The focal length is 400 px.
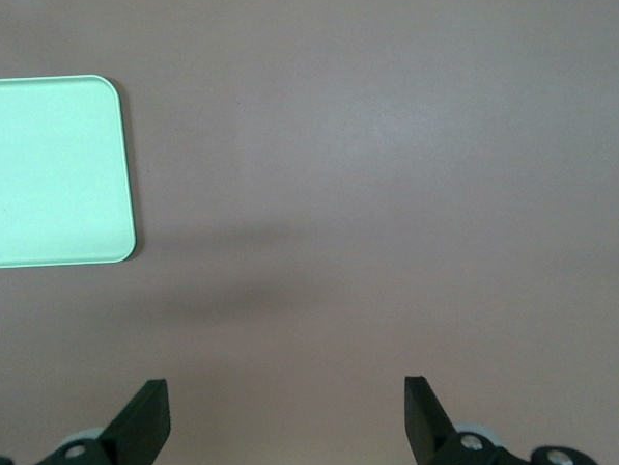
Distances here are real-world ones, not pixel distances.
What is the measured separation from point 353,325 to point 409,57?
15.60 inches

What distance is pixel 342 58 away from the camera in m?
0.557

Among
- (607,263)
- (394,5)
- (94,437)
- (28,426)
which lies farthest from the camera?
(28,426)

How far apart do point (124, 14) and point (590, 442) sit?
96.3 centimetres

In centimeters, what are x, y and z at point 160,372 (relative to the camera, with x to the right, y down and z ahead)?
(-23.5, 22.0, 62.9)

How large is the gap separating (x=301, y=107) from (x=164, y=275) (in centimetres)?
32.0

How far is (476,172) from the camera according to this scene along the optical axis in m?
0.578

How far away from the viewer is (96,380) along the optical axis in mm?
632

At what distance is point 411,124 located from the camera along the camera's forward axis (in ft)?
1.867

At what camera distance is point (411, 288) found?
23.81 inches

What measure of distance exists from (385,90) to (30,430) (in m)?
0.766

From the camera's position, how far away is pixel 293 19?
1.805 feet

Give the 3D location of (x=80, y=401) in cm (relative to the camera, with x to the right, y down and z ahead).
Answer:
(-36.7, 27.0, 63.7)

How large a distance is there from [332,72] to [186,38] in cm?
20.7

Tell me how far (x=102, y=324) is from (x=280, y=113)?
16.55 inches

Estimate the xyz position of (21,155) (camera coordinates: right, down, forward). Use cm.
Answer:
(-41.5, -11.1, 57.7)

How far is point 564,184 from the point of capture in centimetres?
57.9

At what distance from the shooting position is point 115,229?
59.3 cm

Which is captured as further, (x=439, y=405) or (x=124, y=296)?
(x=124, y=296)

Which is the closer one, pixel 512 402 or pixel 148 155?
pixel 148 155

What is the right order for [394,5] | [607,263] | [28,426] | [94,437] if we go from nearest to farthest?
[94,437], [394,5], [607,263], [28,426]

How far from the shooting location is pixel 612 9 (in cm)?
54.3

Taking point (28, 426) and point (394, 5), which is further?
point (28, 426)
